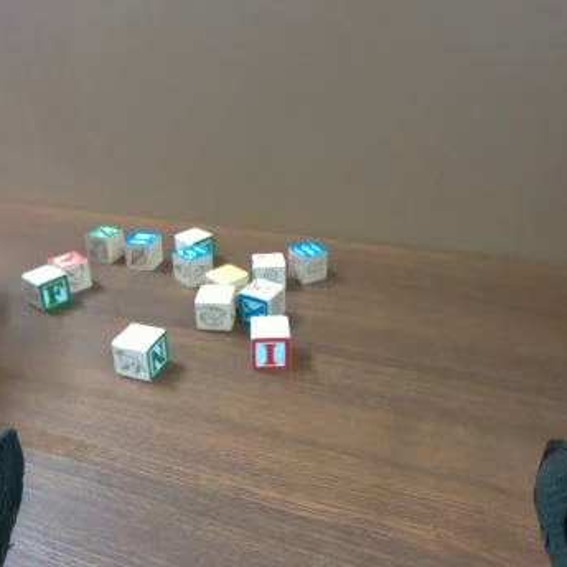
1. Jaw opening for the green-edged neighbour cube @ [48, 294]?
3.7 cm
